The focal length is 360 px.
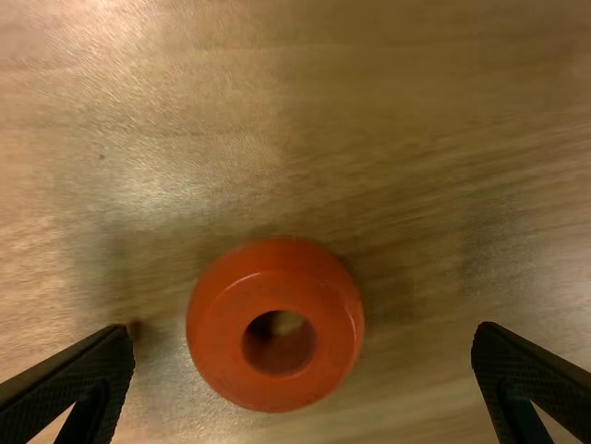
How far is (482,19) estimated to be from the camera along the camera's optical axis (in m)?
0.088

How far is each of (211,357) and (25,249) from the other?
0.056 meters

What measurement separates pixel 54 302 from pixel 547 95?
0.141 m

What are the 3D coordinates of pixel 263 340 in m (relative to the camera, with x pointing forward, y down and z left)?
(0.097, 0.032, 0.009)

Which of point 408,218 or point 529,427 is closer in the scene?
point 529,427

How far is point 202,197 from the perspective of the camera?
0.303 ft

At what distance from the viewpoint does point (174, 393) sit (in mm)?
105

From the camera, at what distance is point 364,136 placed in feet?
0.303

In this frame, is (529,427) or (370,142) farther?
(370,142)

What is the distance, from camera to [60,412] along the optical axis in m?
0.061

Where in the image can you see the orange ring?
(275,383)

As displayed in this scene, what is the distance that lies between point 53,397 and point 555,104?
13.0 centimetres

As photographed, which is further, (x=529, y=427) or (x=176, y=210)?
(x=176, y=210)

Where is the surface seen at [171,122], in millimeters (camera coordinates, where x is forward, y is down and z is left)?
(87, -24, 31)

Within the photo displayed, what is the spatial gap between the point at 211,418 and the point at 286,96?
95 millimetres

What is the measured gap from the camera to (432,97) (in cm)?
9.1

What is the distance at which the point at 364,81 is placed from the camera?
0.089 meters

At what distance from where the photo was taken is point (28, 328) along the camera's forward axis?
9.6 cm
